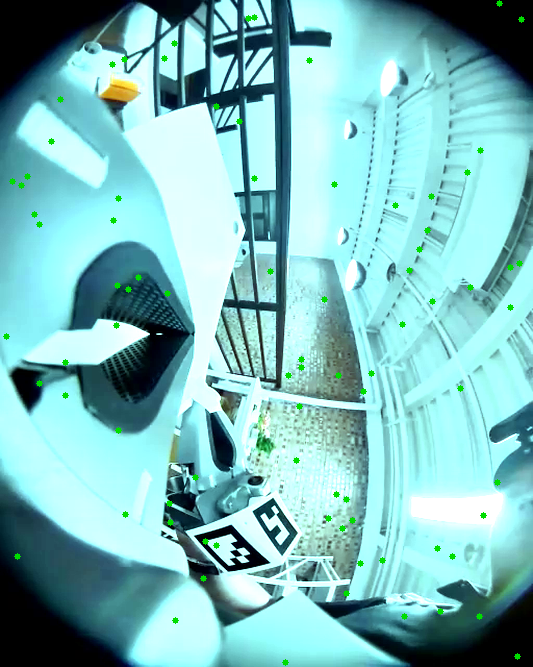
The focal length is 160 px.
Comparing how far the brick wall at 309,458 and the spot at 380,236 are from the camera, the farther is the spot at 380,236.
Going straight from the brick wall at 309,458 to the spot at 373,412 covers 1.22 m.
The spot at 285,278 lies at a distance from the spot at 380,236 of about 3.80 m.
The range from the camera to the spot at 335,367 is 2.66 m.
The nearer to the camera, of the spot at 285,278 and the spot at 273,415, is the spot at 285,278.
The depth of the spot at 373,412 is 2.04 m.
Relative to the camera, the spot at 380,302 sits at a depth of 2.63 m.
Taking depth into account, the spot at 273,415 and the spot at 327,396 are 0.91 m apart.
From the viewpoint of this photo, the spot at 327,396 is 2.33 m away.
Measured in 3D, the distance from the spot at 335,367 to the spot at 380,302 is 1.53 m.
